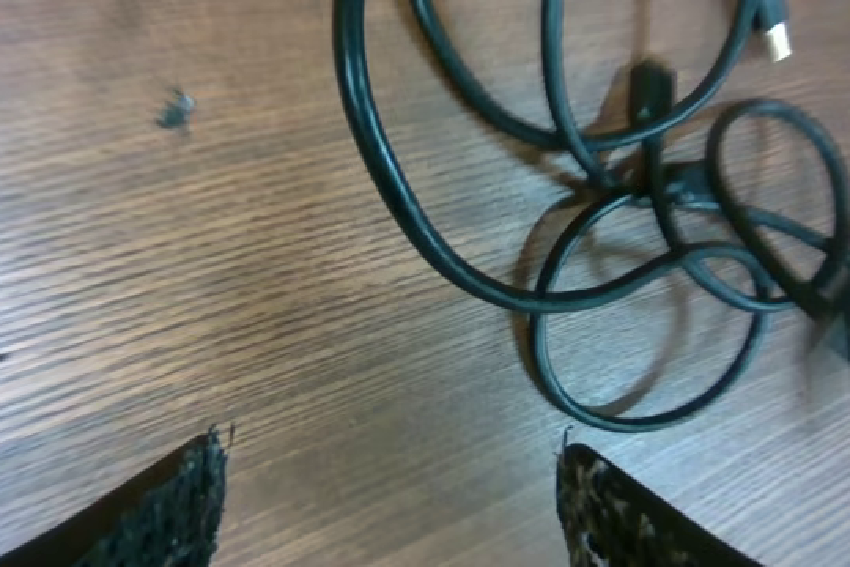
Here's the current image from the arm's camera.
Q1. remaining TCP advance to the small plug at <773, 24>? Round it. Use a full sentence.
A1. Moving straight along its axis, the tool tip reaches the level of the small plug at <773, 24> after 0.15 meters.

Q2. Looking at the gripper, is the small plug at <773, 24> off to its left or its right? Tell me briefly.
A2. The small plug at <773, 24> lies to the gripper's right.

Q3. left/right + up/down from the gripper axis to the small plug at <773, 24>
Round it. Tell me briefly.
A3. Move 0.14 meters to the right and 0.08 meters up.

